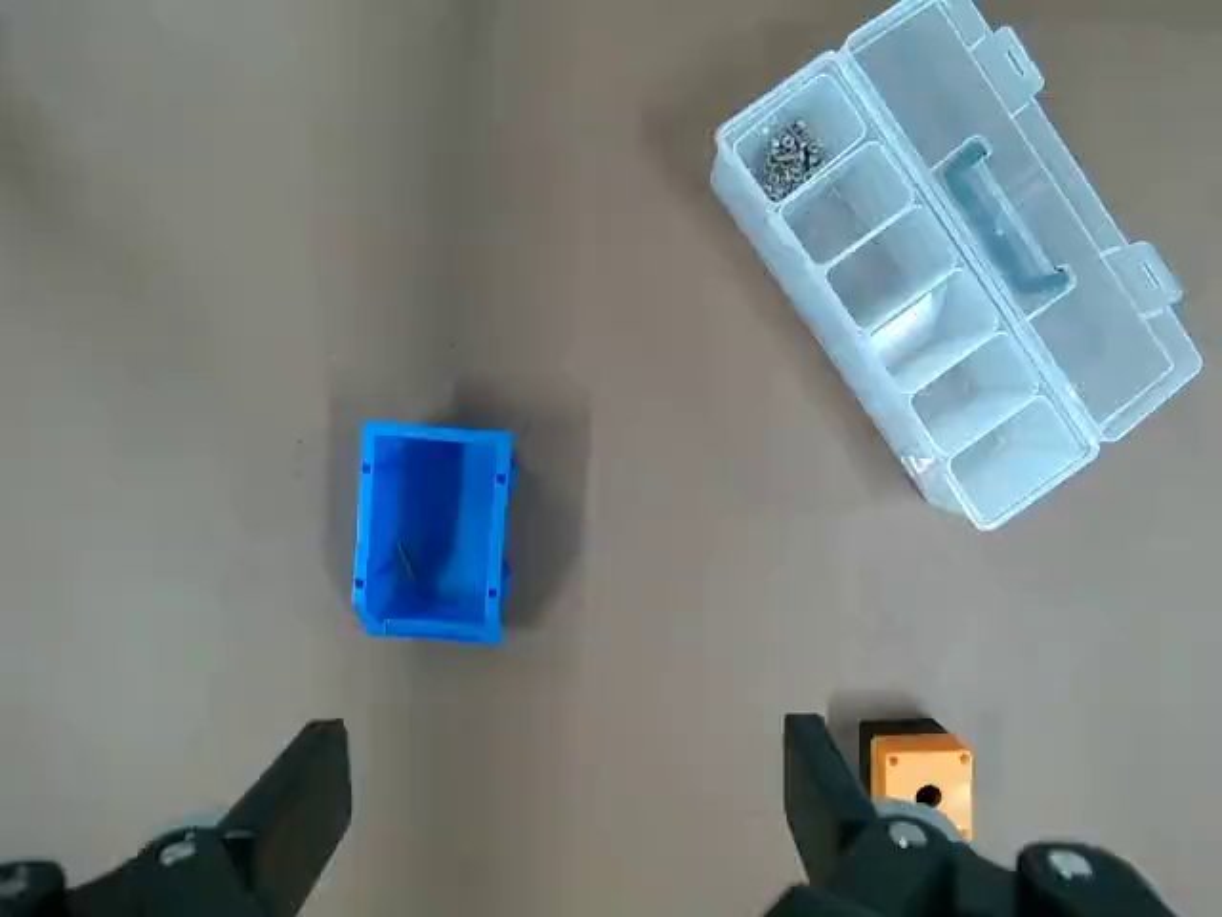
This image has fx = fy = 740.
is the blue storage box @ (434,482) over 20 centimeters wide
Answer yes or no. no
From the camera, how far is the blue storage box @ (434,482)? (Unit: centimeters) I'd say 63.6 centimeters.
